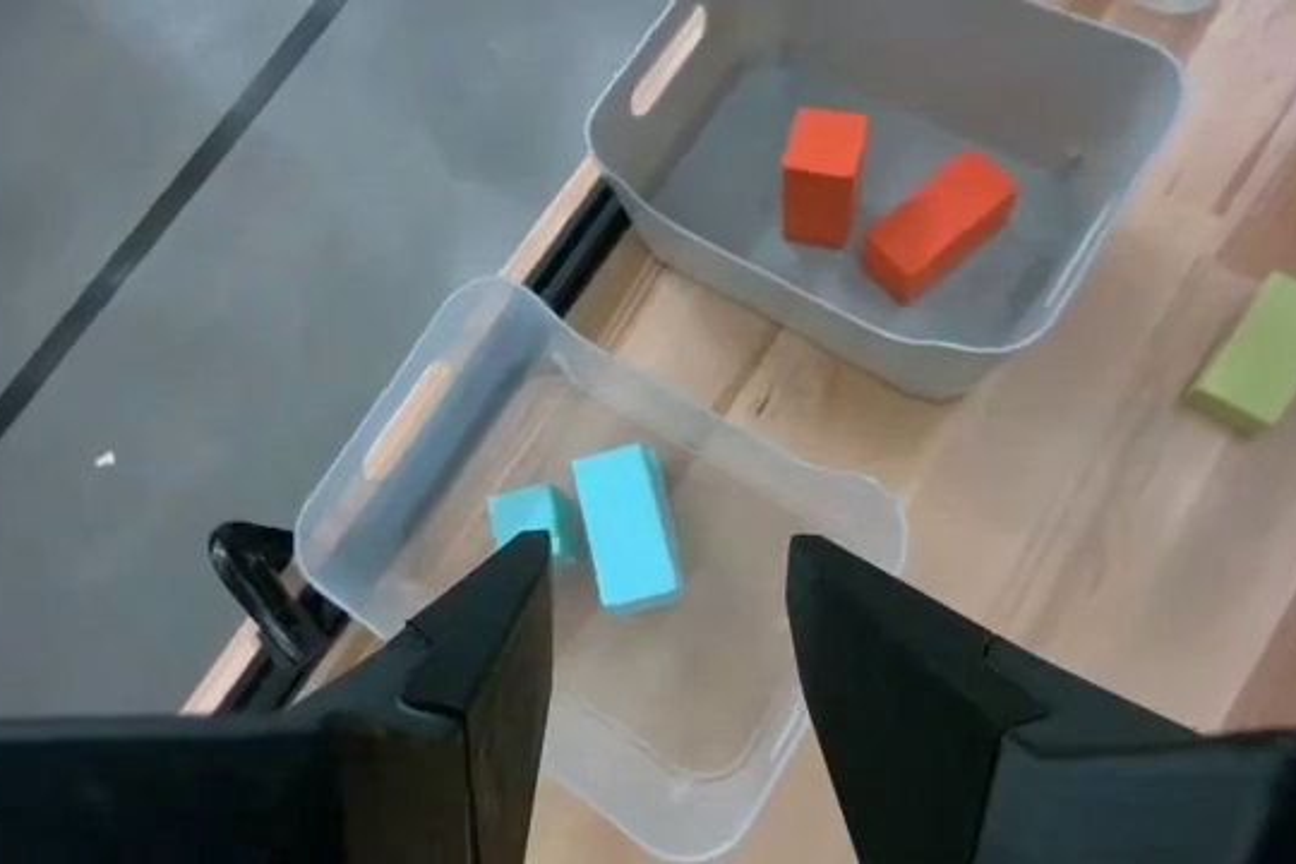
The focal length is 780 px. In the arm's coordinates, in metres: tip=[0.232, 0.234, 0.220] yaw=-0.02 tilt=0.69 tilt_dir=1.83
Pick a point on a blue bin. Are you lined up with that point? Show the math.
Blue bin: at (414, 421)
Where the gripper would land if lowered straight down: (772, 651)
Gap right in the picture ≈ -0.138 m
Gap up in the picture ≈ 0.090 m
Picture right, in the arm's axes = (cos(yaw), sin(yaw)) = (cos(-0.02), sin(-0.02)) = (1.000, -0.020)
Picture up, in the arm's axes = (-sin(yaw), cos(yaw)) = (0.020, 1.000)
Move = gap right × picture right + gap up × picture up = -0.138 × (1.000, -0.020) + 0.090 × (0.020, 1.000) = (-0.136, 0.093) m
Target = tip + move = (0.232, 0.234) + (-0.136, 0.093) = (0.096, 0.327) m
Distance to move = √((-0.136)² + 0.093²) = 0.165 m
Lined up (within 0.02 m)? 0.165 ≥ 0.02, so no
